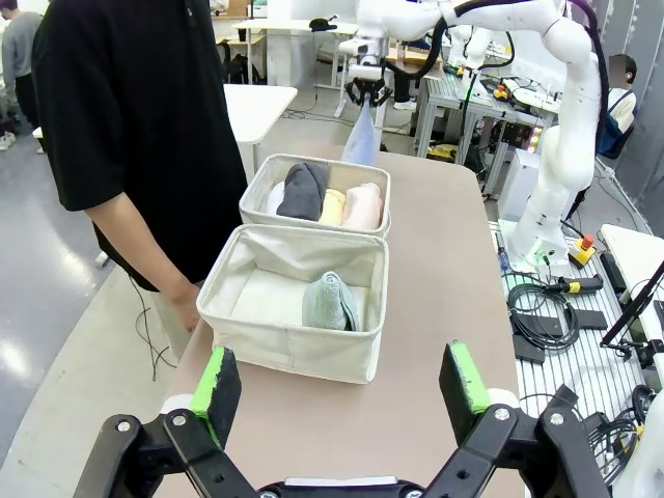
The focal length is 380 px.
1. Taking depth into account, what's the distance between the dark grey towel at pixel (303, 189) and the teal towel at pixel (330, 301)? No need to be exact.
Roughly 31 centimeters.
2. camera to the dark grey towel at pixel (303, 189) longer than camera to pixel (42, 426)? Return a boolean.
False
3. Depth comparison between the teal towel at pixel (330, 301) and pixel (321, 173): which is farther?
Pixel (321, 173).
